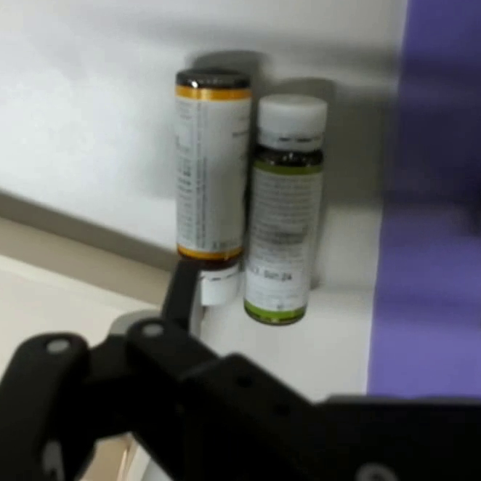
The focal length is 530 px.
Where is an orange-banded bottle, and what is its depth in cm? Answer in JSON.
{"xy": [213, 89], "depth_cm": 15.8}
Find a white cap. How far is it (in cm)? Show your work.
Pixel: (290, 112)
Edges: (258, 121), (326, 124)
Apparent size = sqrt((326 - 258)^2 + (124 - 121)^2) = 68 px
True size ≈ 2.1 cm
Distance = focal length * true size / apparent size = 530 * 2.1 / 68 = 16.4 cm
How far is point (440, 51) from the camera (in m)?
0.175
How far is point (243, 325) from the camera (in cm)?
21.7
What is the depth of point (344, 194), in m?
0.195
